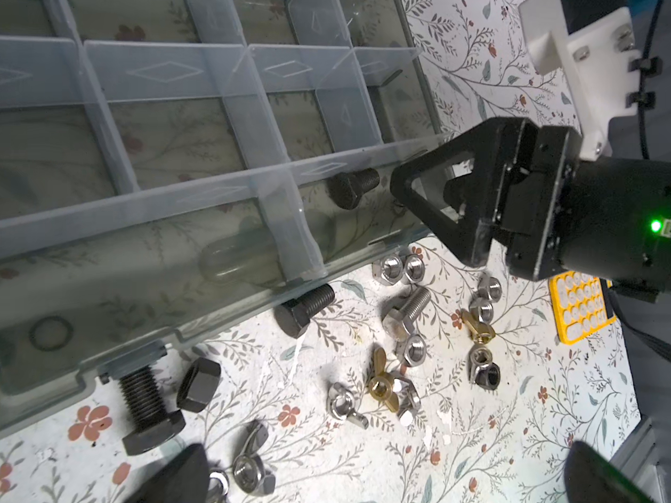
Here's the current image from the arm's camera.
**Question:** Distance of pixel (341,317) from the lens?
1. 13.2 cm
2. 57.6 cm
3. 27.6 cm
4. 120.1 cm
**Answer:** 3

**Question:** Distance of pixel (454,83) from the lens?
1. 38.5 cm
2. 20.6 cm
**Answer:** 1

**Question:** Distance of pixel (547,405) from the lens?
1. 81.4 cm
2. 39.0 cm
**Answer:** 2

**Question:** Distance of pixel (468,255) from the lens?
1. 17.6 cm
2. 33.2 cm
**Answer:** 1

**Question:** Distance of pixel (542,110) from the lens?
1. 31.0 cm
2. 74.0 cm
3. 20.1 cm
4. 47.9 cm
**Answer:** 4

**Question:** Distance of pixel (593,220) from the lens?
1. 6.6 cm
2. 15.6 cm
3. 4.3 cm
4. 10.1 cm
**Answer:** 2

